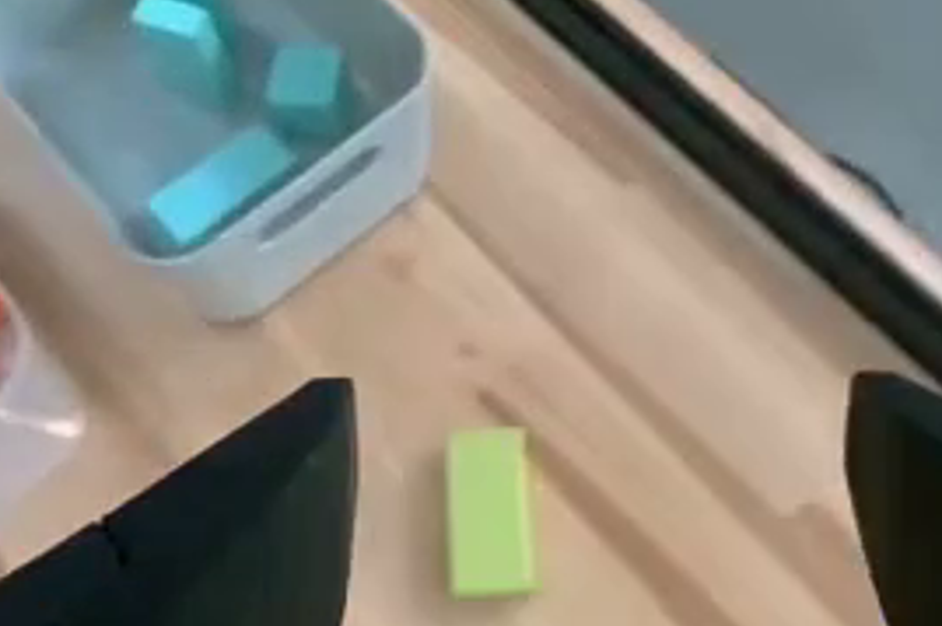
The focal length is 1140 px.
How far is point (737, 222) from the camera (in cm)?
49.0
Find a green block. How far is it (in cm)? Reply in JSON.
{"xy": [488, 512], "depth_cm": 42.4}
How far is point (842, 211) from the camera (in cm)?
47.6
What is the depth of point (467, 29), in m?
0.54
